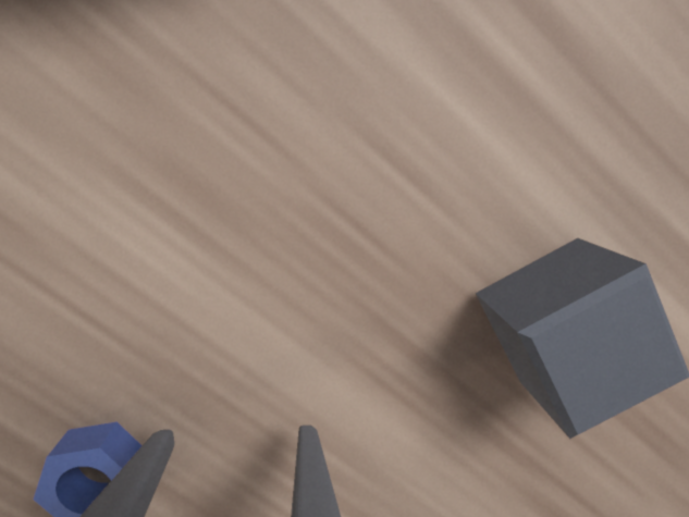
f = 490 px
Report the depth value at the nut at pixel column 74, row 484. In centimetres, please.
I'd say 11.3 cm.
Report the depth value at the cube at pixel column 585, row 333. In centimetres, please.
I'd say 9.0 cm.
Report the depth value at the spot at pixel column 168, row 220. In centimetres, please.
I'd say 10.4 cm.
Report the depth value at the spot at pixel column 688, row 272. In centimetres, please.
I'd say 11.7 cm.
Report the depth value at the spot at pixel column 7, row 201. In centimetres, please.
I'd say 10.1 cm.
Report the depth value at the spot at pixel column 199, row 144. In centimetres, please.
I'd say 10.1 cm.
